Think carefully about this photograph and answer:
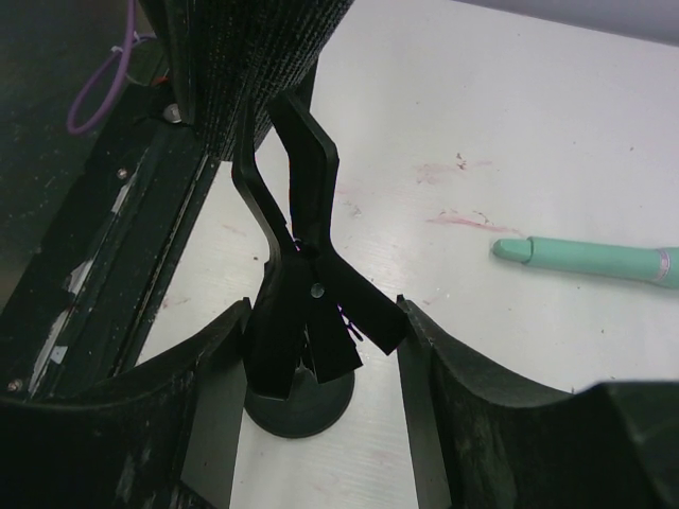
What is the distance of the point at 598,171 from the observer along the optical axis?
0.521 m

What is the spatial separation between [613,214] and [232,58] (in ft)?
1.693

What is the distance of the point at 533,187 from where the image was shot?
1.657 feet

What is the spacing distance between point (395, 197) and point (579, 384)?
27.4 cm

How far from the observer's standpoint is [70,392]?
1.256 ft

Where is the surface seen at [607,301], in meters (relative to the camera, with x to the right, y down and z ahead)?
(0.289, 0.049, 0.450)

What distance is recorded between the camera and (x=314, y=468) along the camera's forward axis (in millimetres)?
369

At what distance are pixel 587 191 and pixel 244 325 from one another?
0.512m

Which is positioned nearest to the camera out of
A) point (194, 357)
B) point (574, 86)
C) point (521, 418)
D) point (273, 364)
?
point (521, 418)

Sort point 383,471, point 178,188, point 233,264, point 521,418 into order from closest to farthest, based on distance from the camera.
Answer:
point 521,418, point 383,471, point 233,264, point 178,188

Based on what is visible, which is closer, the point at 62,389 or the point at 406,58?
the point at 62,389

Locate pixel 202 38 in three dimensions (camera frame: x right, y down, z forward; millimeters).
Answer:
(-43, -67, 127)

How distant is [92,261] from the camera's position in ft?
1.422

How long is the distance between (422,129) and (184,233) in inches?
12.50

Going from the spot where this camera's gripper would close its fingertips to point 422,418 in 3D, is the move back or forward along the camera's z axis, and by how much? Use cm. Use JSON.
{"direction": "back", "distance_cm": 4.6}

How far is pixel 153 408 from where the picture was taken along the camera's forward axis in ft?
0.226

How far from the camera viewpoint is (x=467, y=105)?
0.553 meters

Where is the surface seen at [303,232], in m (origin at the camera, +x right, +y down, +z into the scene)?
(-0.012, -0.008, 0.134)

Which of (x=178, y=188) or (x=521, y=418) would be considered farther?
(x=178, y=188)

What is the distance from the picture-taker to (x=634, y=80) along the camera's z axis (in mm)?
591

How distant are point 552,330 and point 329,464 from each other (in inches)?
10.37

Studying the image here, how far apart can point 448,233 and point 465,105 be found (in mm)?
198

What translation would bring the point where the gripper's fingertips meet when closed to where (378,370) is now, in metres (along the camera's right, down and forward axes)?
(0.041, 0.091, 0.258)

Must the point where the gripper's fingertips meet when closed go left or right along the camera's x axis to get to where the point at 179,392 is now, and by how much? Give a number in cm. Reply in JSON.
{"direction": "left", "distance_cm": 2.5}

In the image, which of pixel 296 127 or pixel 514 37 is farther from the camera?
pixel 514 37

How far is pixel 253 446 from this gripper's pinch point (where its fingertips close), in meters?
0.280

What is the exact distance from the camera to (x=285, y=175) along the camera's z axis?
1.611 ft
